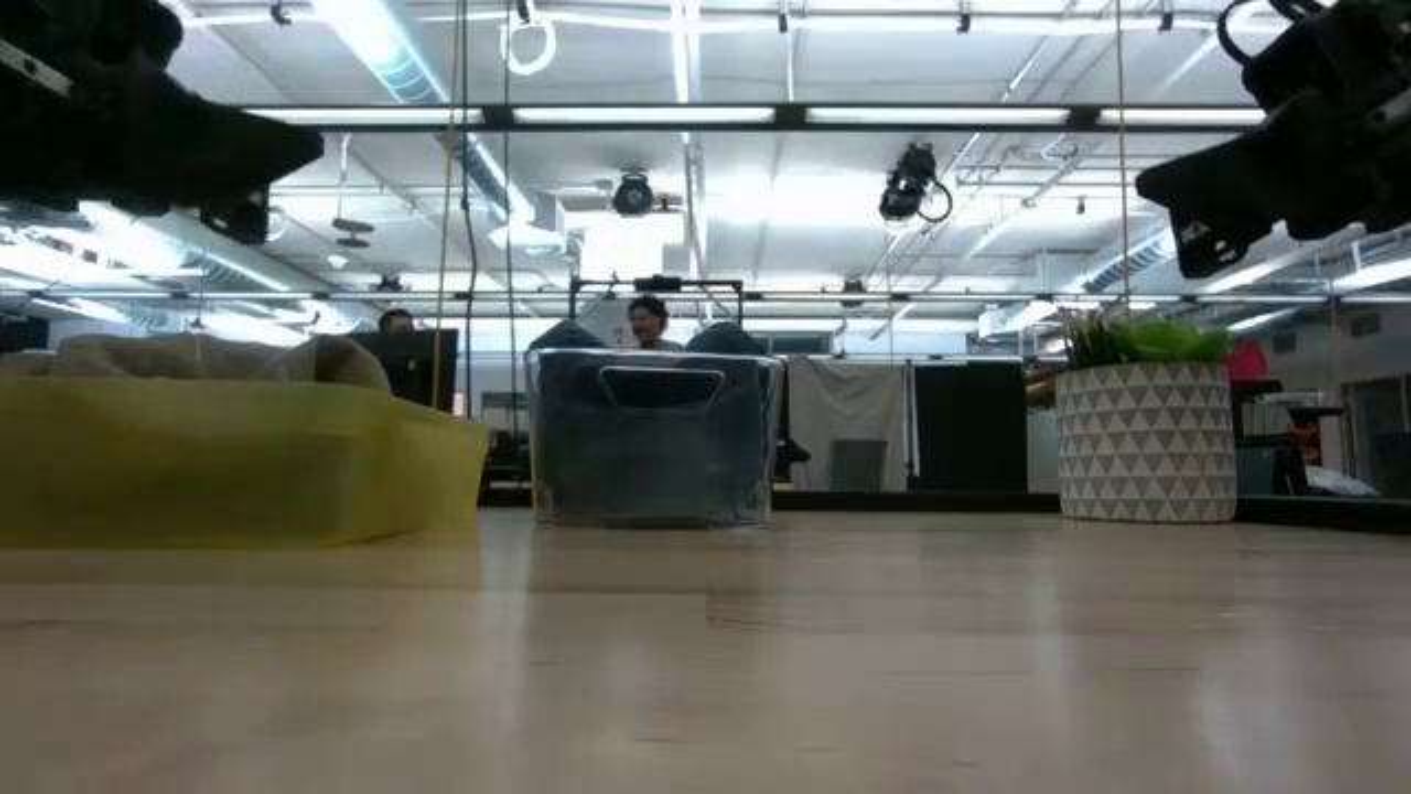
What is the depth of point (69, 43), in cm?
33.8
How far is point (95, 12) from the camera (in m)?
0.340
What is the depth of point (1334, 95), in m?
0.372
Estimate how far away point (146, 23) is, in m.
0.370
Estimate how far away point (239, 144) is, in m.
0.350
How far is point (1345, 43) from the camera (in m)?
0.363
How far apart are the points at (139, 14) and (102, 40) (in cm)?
2.6
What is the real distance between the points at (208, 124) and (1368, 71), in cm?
57.3
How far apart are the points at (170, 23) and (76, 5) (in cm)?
4.8
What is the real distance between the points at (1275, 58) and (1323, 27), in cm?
2.7
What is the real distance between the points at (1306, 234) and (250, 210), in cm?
61.4
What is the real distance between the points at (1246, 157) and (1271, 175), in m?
0.014
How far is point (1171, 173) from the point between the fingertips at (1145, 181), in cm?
1.2
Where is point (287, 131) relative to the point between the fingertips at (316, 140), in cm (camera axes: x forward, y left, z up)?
-0.8, 1.0, 0.2
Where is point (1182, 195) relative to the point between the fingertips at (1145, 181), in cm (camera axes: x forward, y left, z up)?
-0.6, -1.6, -0.8
